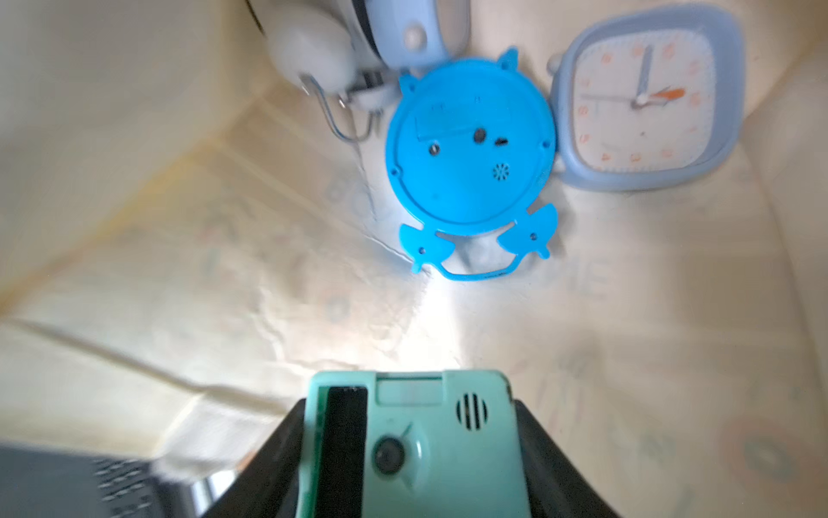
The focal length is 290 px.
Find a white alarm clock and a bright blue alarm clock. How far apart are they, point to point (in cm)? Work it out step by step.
White alarm clock: at (648, 85), depth ≈ 17.0 cm
Bright blue alarm clock: at (470, 144), depth ≈ 18.3 cm
Gap in the image plane ≈ 10.6 cm
Depth gap = 18.3 - 17.0 = 1.3 cm
Distance = √(gap in the image plane² + depth gap²) = √(10.6² + 1.3²) = 10.7 cm
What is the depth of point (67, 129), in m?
0.116
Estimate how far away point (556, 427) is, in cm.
19.2
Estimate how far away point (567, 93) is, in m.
0.172
